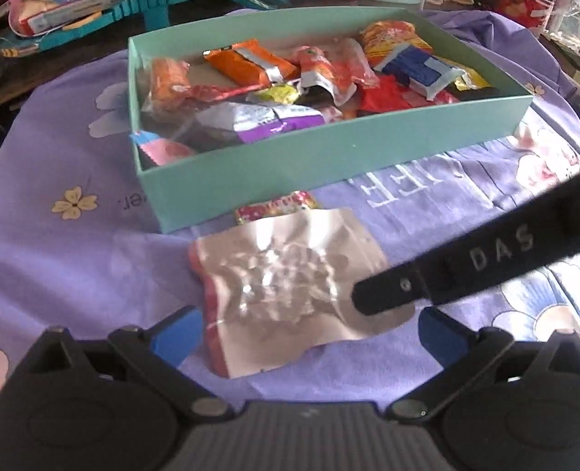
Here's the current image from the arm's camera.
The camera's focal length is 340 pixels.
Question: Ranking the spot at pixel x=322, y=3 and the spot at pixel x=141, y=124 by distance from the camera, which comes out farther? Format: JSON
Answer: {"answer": "spot at pixel x=322, y=3"}

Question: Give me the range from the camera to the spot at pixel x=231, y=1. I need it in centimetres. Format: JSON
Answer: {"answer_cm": 44.8}

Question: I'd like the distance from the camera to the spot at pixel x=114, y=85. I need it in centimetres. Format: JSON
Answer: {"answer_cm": 33.8}

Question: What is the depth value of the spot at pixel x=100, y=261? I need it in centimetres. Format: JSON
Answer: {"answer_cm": 20.1}

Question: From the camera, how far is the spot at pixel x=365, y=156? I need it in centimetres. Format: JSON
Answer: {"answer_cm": 24.6}

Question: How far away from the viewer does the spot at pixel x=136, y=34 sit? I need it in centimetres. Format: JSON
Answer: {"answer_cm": 41.0}

